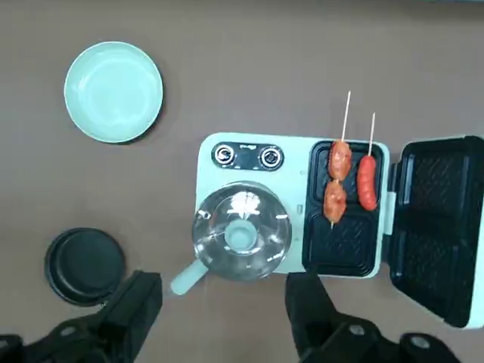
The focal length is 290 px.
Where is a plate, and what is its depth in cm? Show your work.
Pixel: (113, 86)
Endpoints: (113, 41), (113, 142)
Size in the image = 142 - 41 = 101 px
Real size ~ 19.6 cm
Depth = focal length * real size / size in the image = 290 * 19.6 / 101 = 56.3 cm
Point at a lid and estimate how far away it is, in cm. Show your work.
Pixel: (437, 183)
Endpoints: (432, 311), (438, 140)
Size in the image = sqrt((438 - 432)**2 + (311 - 140)**2) = 171 px
Real size ~ 25.2 cm
Depth = focal length * real size / size in the image = 290 * 25.2 / 171 = 42.7 cm
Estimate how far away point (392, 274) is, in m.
0.51
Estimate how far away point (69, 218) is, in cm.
61.0
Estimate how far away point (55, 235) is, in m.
0.61
